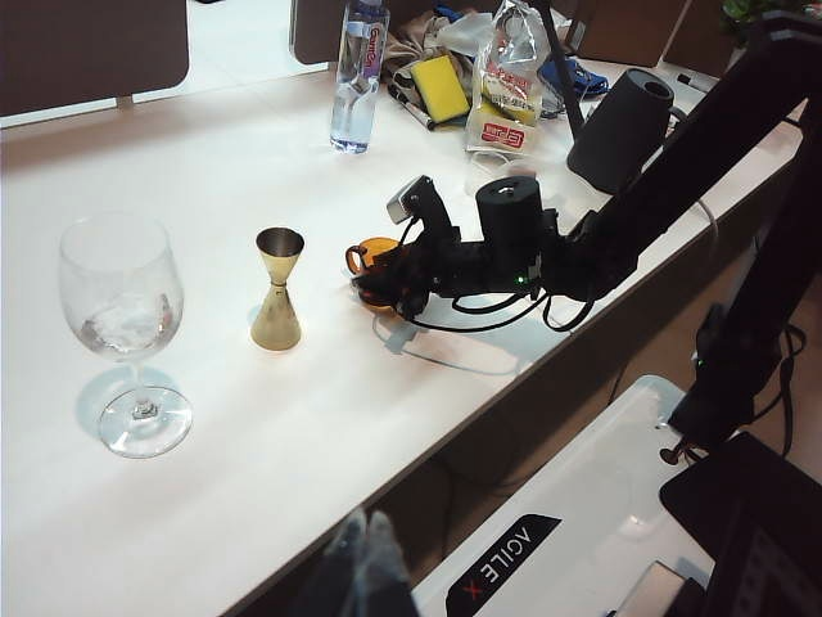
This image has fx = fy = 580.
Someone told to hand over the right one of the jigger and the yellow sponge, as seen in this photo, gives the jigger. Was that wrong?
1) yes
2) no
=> 1
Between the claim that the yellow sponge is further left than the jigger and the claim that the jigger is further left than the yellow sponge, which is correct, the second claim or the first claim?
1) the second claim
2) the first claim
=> 1
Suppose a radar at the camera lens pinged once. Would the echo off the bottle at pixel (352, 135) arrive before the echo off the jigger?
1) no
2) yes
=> 1
